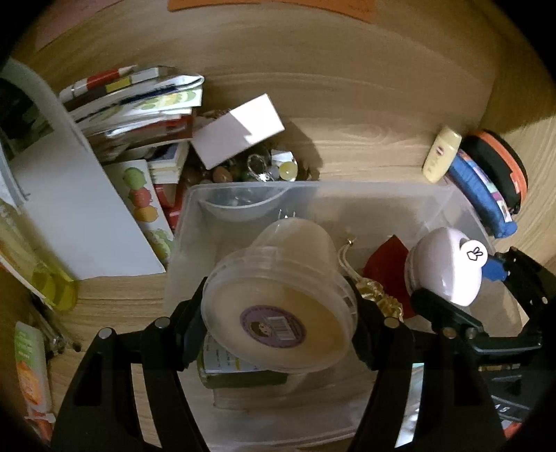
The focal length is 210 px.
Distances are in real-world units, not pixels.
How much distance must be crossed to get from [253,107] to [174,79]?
0.065 meters

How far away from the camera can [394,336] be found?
0.063 metres

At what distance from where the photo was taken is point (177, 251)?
113 millimetres

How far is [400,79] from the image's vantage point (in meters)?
0.195

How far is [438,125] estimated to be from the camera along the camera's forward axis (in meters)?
0.254

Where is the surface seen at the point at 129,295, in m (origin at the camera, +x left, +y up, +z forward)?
(0.142, -0.067, 0.160)

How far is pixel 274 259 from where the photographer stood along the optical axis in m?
0.076

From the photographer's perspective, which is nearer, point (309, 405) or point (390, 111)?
point (309, 405)

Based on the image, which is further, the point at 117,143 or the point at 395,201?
the point at 395,201

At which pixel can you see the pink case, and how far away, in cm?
(444,267), 9.7 cm

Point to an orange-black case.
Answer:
[500, 163]

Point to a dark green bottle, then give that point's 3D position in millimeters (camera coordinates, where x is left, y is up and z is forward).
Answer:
[240, 375], at (22, -86, 99)

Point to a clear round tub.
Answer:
(278, 306)

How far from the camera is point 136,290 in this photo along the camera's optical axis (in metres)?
0.165

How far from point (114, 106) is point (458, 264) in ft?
0.812

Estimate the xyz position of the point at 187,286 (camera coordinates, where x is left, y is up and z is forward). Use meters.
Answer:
(0.055, -0.038, 0.119)

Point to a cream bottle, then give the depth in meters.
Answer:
[441, 153], 0.253 meters

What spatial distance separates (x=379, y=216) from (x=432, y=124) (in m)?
0.226

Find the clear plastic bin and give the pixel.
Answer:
(382, 198)

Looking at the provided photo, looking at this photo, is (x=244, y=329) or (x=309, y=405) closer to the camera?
(x=244, y=329)

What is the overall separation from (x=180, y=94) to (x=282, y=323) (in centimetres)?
14.6

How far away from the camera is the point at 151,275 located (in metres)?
0.176

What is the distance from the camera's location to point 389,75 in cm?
19.1
